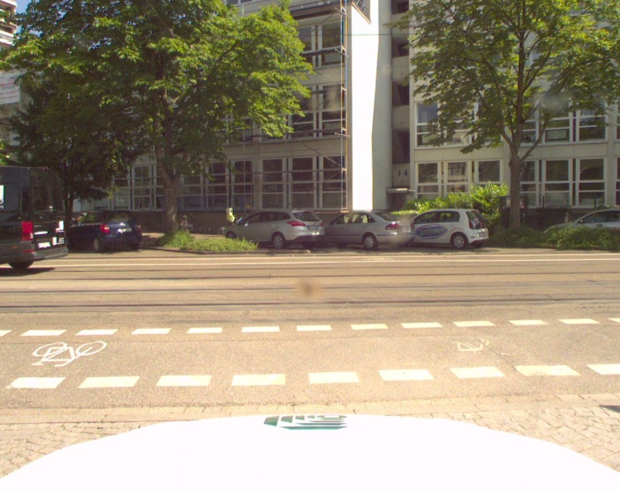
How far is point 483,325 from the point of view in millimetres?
6819

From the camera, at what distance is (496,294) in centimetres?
902

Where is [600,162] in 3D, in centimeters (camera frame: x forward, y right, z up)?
(3111, 1755, 501)

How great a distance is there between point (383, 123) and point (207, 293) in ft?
80.0

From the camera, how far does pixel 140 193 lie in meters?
33.0

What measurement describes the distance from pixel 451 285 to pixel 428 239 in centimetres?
925

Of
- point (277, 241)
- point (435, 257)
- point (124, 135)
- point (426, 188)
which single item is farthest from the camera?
point (426, 188)

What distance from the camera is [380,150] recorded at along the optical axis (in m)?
30.9

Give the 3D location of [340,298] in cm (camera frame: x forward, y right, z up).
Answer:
(860, 49, -88)

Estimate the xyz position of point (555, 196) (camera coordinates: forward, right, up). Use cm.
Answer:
(3047, 1454, 286)

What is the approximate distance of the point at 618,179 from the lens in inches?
1145

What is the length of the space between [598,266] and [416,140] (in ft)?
66.5

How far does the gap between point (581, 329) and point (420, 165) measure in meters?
27.8

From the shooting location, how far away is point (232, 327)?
6.87 meters

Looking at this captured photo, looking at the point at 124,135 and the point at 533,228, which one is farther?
the point at 533,228

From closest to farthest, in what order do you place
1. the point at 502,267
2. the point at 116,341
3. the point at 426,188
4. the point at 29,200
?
the point at 116,341 → the point at 29,200 → the point at 502,267 → the point at 426,188

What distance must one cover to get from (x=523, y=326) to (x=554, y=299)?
2.24 meters

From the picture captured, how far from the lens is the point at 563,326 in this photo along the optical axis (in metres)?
6.70

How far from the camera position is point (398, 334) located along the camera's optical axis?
6431 millimetres

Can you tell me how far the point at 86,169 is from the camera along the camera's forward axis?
2130 centimetres

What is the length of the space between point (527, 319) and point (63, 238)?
33.3ft

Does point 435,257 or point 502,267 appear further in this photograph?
point 435,257

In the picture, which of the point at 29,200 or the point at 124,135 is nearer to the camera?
the point at 29,200
